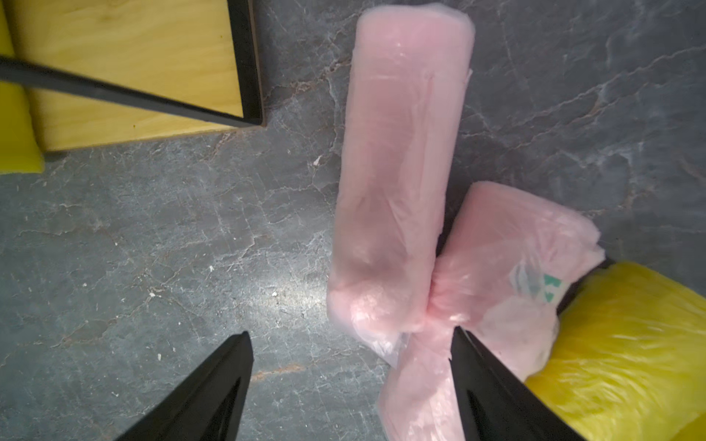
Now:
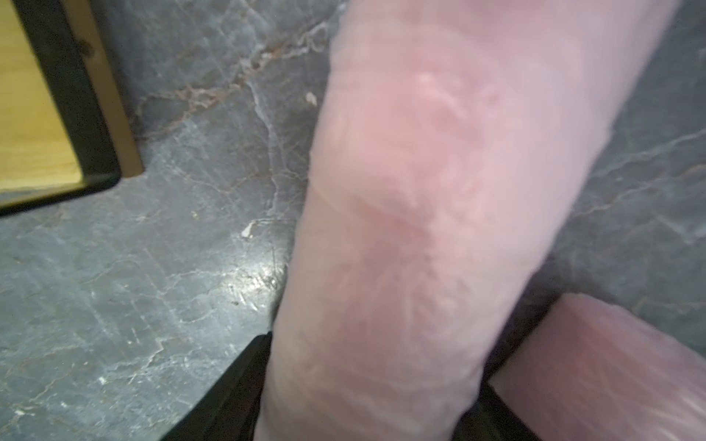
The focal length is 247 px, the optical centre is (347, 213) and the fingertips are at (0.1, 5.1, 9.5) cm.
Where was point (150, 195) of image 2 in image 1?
[266, 140]
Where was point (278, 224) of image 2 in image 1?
[335, 157]
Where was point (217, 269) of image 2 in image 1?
[296, 186]
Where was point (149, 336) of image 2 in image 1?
[248, 233]
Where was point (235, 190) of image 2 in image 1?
[313, 136]
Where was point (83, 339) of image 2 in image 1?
[206, 236]
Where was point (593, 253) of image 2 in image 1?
[524, 174]
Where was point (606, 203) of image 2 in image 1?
[527, 141]
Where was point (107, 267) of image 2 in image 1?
[232, 185]
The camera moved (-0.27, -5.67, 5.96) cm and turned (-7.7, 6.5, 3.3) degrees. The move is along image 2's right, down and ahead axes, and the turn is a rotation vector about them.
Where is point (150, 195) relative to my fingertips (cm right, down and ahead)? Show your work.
Same point in image 1: (266, 140)
Lens distortion: small, but non-square pixels can throw off triangulation
Depth by eye: about 9.1 cm
Right of the camera = (x - centre x) * depth / focal length = (150 - 347) * 9.1 / 247 = -7.3 cm
Down from the camera = (y - centre y) * depth / focal length = (195 - 213) * 9.1 / 247 = -0.7 cm
From the fingertips = (right, down, depth) - fingertips = (-7.3, -0.7, 9.1) - (0.1, 5.1, 9.5) = (-7.4, -5.8, -0.4) cm
Would the fingertips close on that exact spot? no
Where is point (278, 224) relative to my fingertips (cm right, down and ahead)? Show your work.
Same point in image 1: (335, 157)
Lens distortion: small, but non-square pixels can throw off triangulation
Depth by eye: about 9.0 cm
Right of the camera = (x - centre x) * depth / focal length = (278 - 347) * 9.0 / 247 = -2.5 cm
Down from the camera = (y - centre y) * depth / focal length = (224 - 213) * 9.0 / 247 = 0.4 cm
From the fingertips = (right, down, depth) - fingertips = (-2.5, 0.4, 9.0) - (0.1, 5.1, 9.5) = (-2.6, -4.7, -0.5) cm
Would the fingertips close on that exact spot? no
